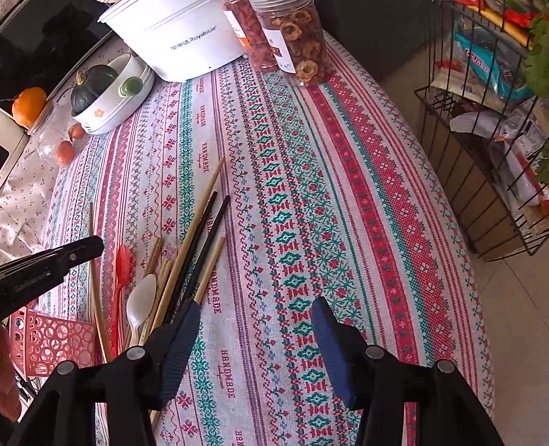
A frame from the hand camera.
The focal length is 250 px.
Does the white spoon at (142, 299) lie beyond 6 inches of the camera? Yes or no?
Yes.

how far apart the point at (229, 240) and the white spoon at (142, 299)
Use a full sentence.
Taking depth into account, the point at (229, 240) and the white spoon at (142, 299) are 3.9 inches apart.

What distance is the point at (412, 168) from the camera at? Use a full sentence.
The z-distance from the camera to the point at (412, 168) is 7.2 inches.

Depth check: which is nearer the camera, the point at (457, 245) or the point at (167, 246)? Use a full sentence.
Of the point at (457, 245) and the point at (167, 246), the shallower in depth is the point at (457, 245).

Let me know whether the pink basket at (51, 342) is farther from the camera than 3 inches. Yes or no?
Yes.

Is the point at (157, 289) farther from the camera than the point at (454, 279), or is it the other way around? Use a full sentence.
Comparing the point at (454, 279) and the point at (157, 289), the more distant object is the point at (157, 289).

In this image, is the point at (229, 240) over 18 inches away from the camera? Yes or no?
No.

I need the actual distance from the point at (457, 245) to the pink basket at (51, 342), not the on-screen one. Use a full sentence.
A string stretched from the point at (457, 245) to the pink basket at (51, 342) would measure 14.8 inches.

